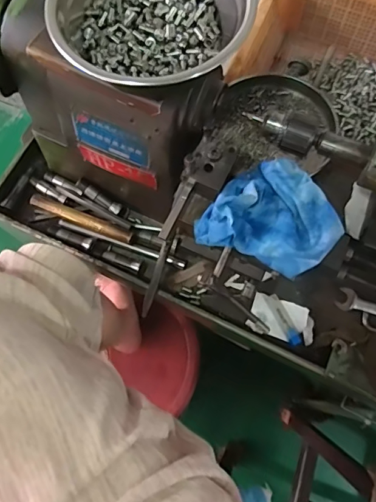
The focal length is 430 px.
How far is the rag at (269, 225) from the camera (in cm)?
39.3
